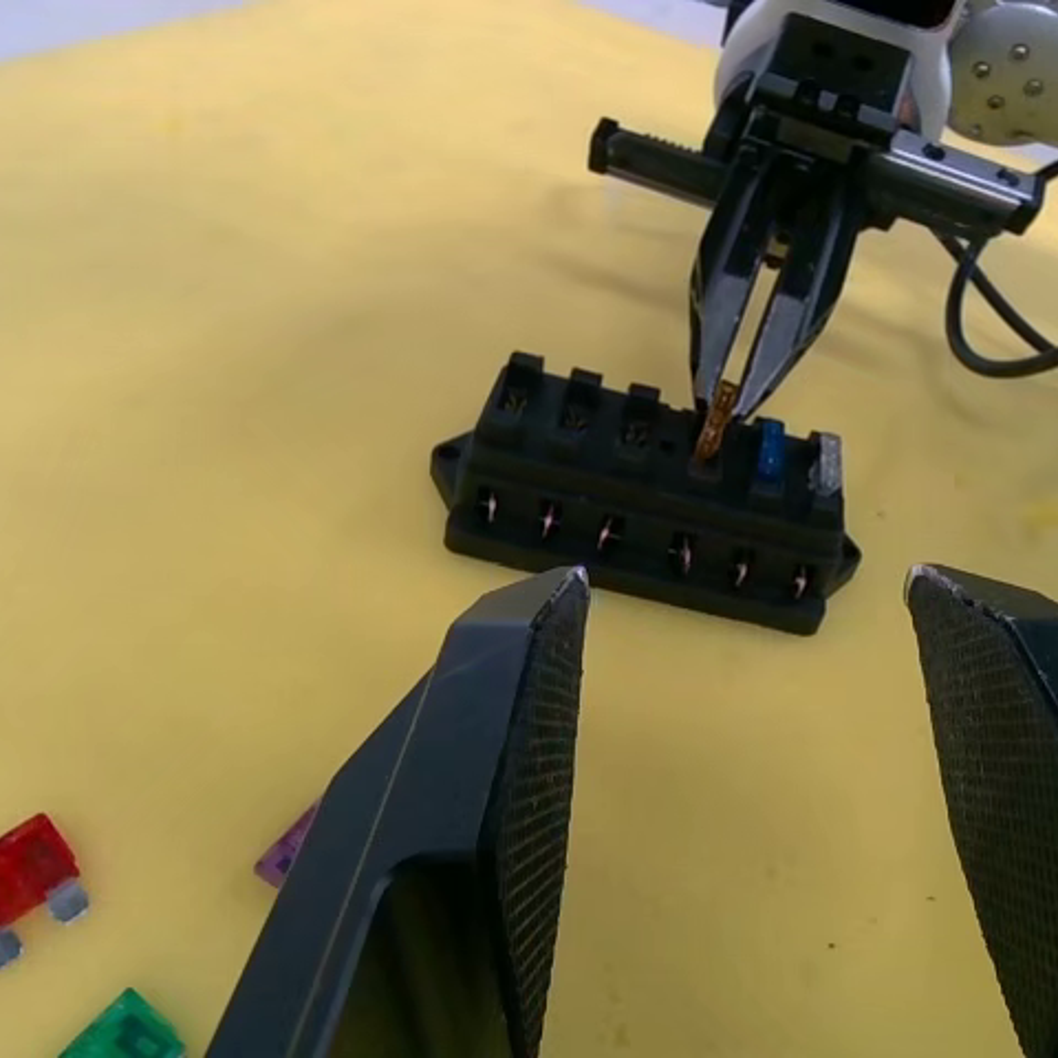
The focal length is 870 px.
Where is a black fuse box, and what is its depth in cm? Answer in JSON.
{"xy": [574, 472], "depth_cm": 19.8}
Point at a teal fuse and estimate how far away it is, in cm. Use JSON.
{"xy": [128, 1030], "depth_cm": 12.6}
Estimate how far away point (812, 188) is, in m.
0.216
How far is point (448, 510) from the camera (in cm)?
22.4
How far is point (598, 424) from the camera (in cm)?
20.9
